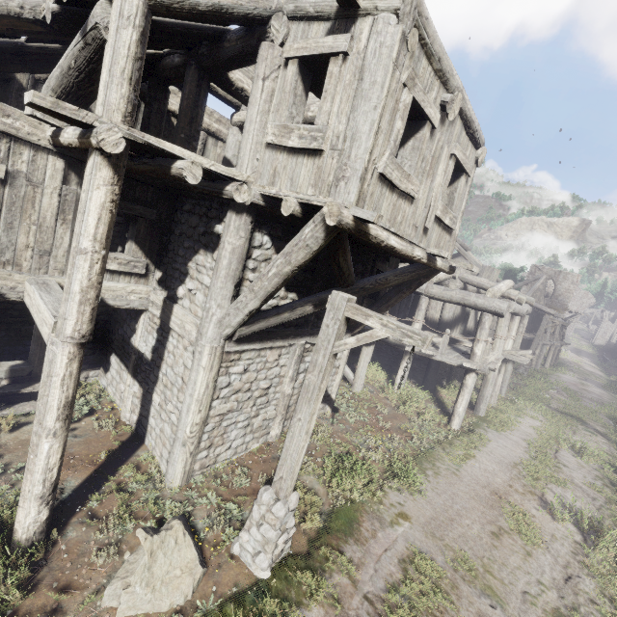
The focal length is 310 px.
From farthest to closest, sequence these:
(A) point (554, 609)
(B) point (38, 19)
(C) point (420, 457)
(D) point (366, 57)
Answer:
(C) point (420, 457) → (A) point (554, 609) → (B) point (38, 19) → (D) point (366, 57)

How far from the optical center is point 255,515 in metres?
5.21

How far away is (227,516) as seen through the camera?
5996 mm

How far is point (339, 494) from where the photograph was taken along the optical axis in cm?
701

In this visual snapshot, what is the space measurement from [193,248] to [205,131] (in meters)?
7.51

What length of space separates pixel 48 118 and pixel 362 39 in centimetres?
458

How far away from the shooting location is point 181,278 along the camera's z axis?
6.66 meters

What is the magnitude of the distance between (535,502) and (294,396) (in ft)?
22.6

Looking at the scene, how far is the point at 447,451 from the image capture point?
9.45 m

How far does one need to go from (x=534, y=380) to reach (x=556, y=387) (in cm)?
223

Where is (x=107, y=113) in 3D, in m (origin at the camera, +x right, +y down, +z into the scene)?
(-2.50, -2.43, 3.83)

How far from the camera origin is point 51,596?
14.1 feet

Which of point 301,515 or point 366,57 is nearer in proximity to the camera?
point 366,57

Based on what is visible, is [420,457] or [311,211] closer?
[311,211]

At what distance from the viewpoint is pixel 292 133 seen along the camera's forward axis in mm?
4840

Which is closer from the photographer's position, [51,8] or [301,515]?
[51,8]

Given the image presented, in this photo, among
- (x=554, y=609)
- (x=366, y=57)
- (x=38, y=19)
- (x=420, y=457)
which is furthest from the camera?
(x=420, y=457)

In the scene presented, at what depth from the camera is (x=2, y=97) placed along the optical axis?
25.5ft

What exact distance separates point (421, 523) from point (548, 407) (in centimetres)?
1434

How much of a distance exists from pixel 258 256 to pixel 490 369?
10.1 meters

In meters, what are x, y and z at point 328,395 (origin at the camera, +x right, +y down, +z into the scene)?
(0.63, 2.79, 9.88)

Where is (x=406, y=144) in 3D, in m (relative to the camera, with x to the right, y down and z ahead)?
(1.71, -2.87, 5.38)

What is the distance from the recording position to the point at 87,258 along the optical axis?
13.5 ft
